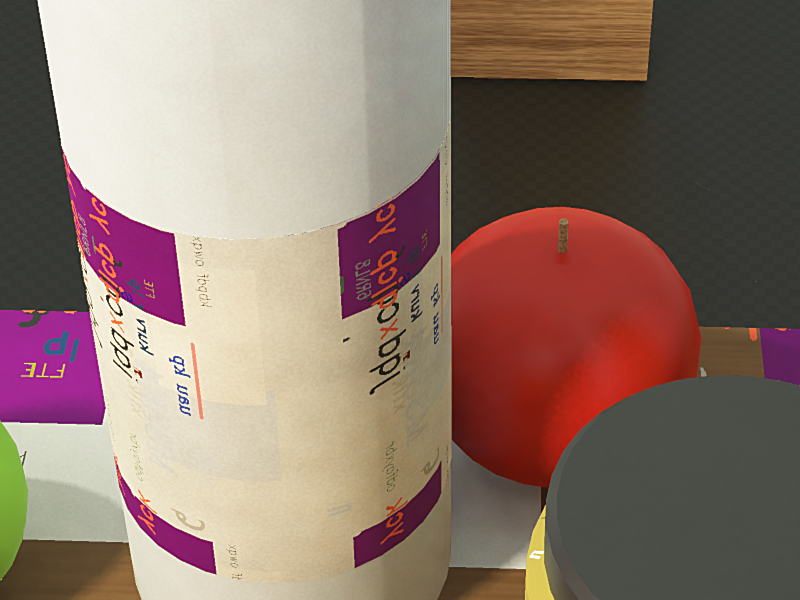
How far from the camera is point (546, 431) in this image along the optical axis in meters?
0.545

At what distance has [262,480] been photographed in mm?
488

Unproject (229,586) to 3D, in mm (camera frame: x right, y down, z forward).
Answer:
(-43, 72, 518)

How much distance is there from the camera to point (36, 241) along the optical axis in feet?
6.001

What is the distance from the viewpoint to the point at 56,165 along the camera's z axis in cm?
190.4

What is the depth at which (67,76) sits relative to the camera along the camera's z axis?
428 millimetres

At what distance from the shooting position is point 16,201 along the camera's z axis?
186.9cm

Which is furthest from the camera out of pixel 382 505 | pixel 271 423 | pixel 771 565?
pixel 382 505

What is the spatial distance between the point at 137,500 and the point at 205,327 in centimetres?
8.2

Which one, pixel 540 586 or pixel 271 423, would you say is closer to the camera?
pixel 540 586

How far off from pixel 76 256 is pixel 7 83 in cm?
26.6

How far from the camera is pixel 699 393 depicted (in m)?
0.409

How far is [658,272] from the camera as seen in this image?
556mm

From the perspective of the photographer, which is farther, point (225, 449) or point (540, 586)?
point (225, 449)

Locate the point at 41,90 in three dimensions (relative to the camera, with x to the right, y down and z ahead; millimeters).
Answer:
(-344, -201, 1985)

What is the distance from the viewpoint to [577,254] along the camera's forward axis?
0.551m

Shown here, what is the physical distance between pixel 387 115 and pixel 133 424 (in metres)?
0.114

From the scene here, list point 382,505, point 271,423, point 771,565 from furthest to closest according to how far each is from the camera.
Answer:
point 382,505, point 271,423, point 771,565

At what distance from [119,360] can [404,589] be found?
10.6cm

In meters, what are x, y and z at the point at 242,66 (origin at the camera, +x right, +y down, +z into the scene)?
(-0.031, -0.046, 0.404)

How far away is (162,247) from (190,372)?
0.037m

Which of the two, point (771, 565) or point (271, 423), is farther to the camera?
point (271, 423)

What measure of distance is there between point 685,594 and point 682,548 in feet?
0.035
